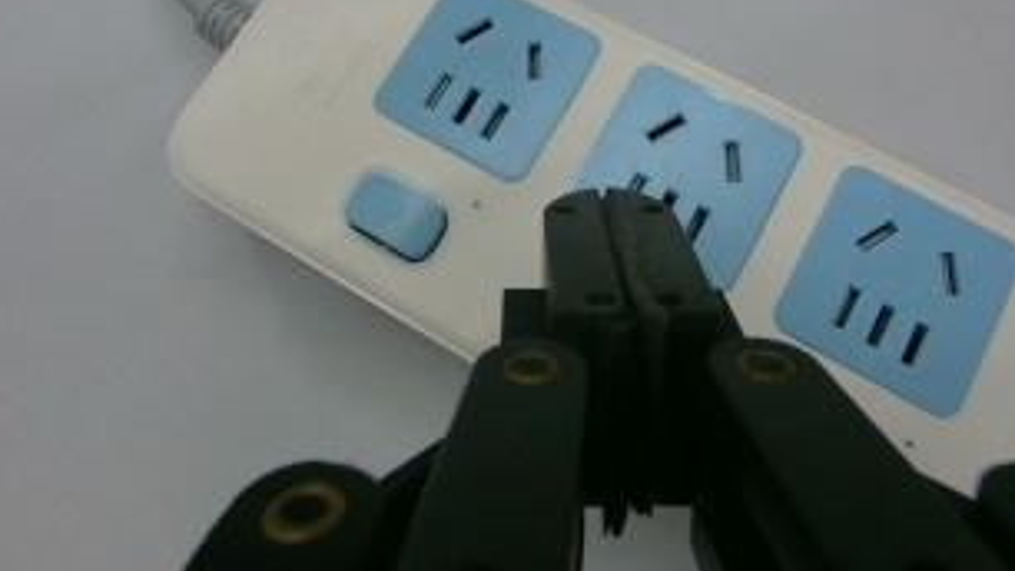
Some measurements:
In this image, the depth of the power strip is roughly 13.9 centimetres.
The span of the blue switch from edge to edge is 1.1 centimetres.
The true length of the blue switch, not its pixel size, is 1.9 centimetres.
